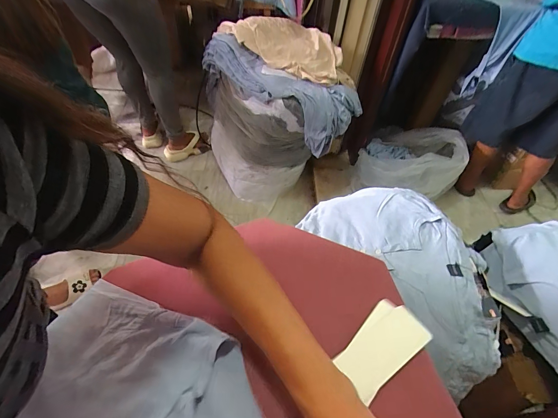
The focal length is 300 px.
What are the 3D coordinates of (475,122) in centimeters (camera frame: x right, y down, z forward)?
(94.6, -41.5, 145.7)

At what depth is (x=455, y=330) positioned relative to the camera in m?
0.51

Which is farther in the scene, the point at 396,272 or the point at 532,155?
the point at 532,155

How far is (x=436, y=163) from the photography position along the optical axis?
4.328ft

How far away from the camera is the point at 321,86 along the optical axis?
1.16 meters

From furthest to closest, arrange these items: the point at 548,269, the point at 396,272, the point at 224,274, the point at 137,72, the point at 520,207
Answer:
the point at 520,207
the point at 137,72
the point at 548,269
the point at 396,272
the point at 224,274

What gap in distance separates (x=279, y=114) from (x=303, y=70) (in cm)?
18.9

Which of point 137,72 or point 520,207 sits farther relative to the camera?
point 520,207

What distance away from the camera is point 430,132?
1.57 m

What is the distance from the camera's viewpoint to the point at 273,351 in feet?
0.88

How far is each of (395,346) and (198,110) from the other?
1999 mm

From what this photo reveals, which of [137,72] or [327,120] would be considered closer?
[327,120]

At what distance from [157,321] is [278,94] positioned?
94.6cm

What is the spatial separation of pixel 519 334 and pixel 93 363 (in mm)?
794

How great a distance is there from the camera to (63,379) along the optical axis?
0.32 m

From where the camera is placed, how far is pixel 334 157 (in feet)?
5.57

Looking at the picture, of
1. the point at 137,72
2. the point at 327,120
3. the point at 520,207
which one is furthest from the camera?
the point at 520,207

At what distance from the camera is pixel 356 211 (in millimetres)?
709

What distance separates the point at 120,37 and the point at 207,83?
1.844 ft

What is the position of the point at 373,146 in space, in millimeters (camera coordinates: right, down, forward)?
(503, -332, 1608)

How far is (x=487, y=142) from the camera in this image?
4.719ft

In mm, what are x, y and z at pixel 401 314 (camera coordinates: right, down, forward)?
(141, 122, 350)

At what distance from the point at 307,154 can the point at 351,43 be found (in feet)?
1.78
